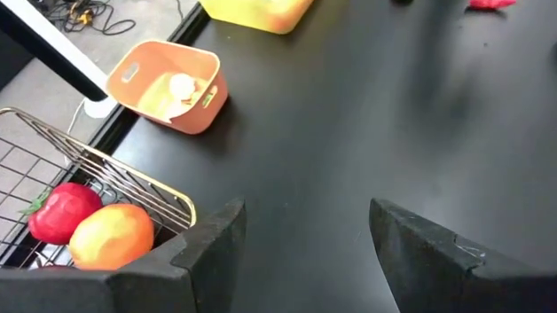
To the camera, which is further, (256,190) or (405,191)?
(256,190)

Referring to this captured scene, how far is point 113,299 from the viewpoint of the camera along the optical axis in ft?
0.122

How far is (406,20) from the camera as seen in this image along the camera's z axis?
40.5 cm

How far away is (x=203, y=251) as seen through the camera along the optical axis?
6.6cm

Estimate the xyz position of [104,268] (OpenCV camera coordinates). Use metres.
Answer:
(-0.168, 0.108, 0.276)

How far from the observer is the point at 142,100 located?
43.4 cm

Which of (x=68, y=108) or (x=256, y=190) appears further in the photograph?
(x=68, y=108)

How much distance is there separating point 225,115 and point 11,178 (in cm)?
184.9

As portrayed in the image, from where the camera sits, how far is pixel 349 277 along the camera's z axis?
27.5 centimetres

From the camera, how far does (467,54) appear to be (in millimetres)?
359

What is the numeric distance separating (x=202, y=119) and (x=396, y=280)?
0.325m

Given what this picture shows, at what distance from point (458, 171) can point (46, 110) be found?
7.339ft

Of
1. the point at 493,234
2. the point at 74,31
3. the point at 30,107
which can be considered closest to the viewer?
the point at 493,234

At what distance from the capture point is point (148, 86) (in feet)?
1.442

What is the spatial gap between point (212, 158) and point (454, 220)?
282 millimetres

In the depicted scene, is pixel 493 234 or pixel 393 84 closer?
pixel 493 234

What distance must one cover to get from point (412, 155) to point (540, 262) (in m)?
0.143

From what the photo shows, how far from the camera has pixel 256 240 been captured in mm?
312

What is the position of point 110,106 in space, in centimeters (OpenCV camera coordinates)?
(-96.8, -28.6, 166.1)

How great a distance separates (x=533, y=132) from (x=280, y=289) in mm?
312

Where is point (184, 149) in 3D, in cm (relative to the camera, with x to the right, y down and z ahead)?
(-12.7, -0.9, 38.8)

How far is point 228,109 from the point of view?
40.3cm

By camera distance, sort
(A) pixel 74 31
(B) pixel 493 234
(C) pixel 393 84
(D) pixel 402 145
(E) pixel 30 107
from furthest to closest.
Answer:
(A) pixel 74 31
(E) pixel 30 107
(C) pixel 393 84
(D) pixel 402 145
(B) pixel 493 234
